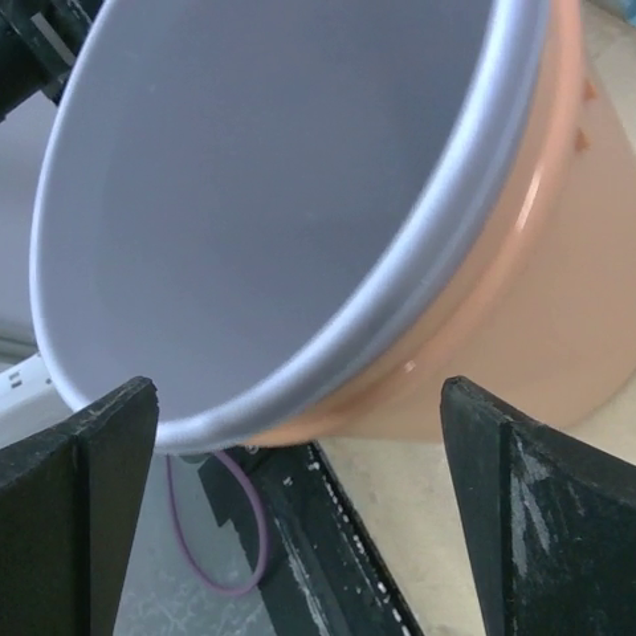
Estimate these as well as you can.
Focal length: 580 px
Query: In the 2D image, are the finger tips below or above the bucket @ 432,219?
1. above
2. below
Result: 2
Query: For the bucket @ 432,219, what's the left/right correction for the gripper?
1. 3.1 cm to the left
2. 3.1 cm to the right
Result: 2
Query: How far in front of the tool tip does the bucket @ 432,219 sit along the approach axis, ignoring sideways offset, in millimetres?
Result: 21 mm
